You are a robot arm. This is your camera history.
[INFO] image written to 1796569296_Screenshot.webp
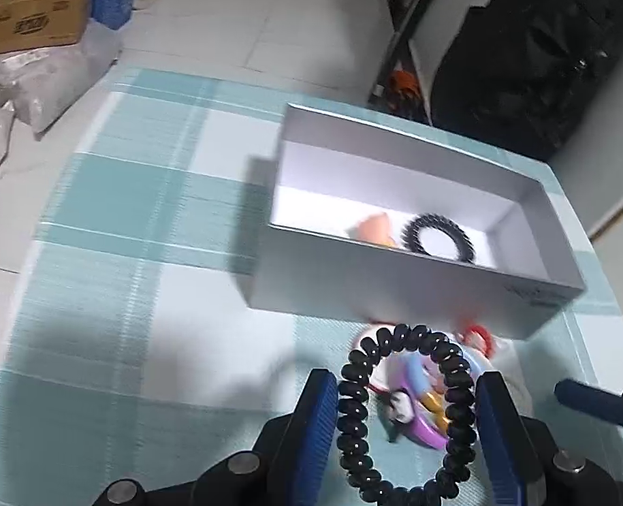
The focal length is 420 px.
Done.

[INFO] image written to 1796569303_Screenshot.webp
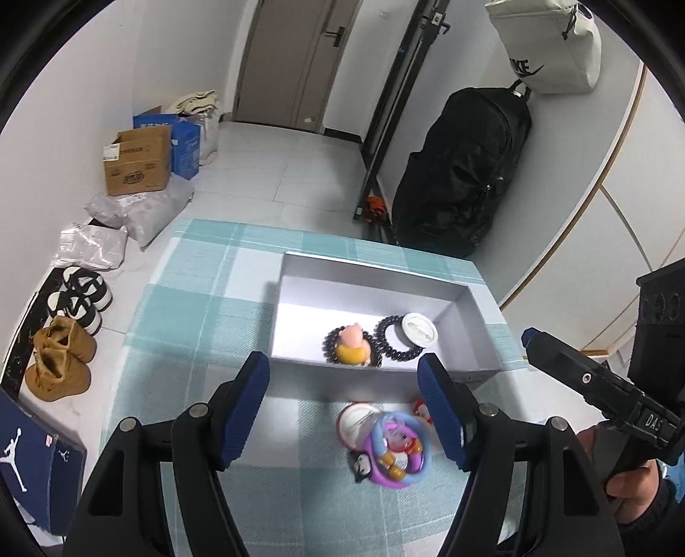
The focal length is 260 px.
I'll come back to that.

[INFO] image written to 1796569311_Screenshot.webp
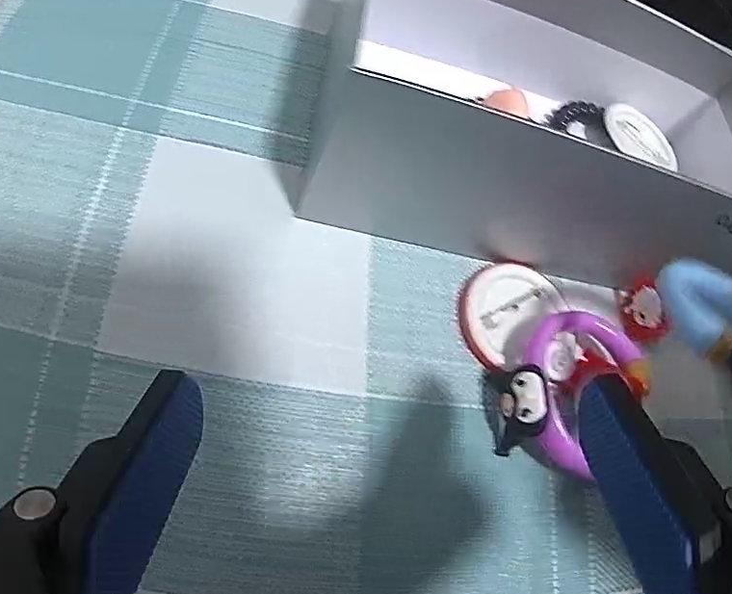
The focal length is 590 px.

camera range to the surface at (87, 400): 14.0 centimetres
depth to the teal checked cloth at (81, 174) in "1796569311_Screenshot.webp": 16.5 centimetres
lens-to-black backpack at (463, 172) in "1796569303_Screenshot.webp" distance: 43.4 centimetres
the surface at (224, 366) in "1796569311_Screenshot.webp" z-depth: 15.6 centimetres
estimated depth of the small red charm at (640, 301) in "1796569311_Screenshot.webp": 19.8 centimetres
